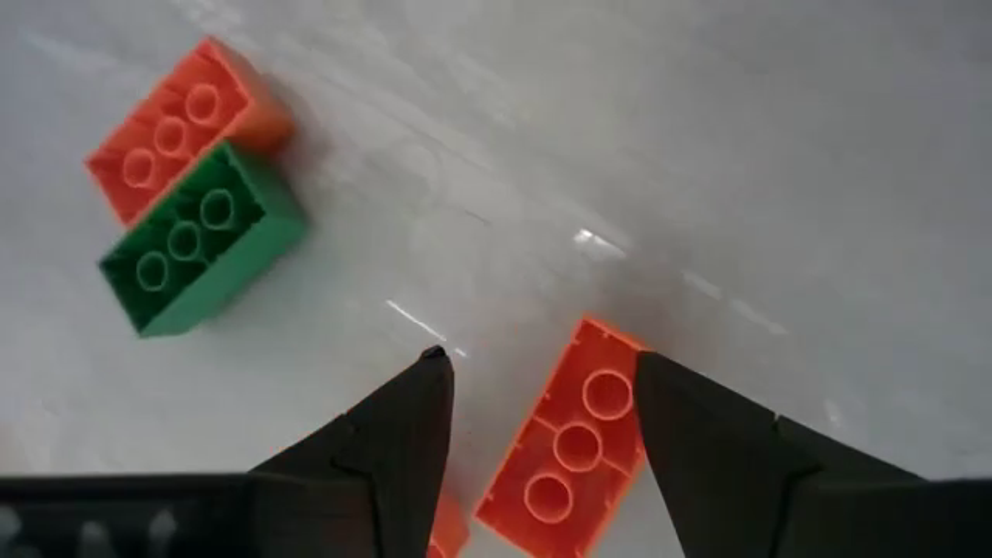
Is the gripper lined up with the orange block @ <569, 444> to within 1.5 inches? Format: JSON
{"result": true}
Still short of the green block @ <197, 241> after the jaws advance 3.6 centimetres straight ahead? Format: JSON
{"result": true}
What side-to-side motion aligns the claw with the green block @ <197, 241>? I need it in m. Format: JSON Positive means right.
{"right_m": -0.11}
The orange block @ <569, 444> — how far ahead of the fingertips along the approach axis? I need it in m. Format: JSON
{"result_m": 0.01}
